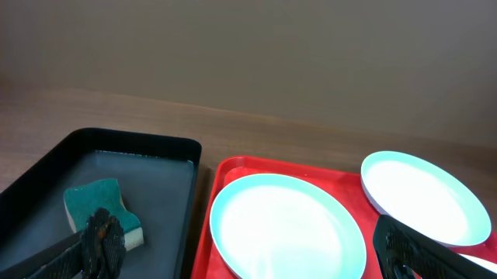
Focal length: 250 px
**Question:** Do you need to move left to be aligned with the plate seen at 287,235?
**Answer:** No.

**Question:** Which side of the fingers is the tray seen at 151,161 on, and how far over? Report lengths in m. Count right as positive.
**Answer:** -0.150

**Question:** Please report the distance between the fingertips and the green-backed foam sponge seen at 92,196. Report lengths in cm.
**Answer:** 24.6

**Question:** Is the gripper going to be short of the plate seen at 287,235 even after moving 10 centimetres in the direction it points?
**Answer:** Yes.

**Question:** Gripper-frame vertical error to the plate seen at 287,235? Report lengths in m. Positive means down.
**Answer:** 0.168

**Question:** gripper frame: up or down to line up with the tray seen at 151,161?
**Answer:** down

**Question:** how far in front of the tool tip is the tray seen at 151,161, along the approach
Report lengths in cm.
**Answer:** 26.1

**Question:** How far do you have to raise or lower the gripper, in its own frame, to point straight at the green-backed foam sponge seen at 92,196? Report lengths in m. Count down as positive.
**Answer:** 0.102

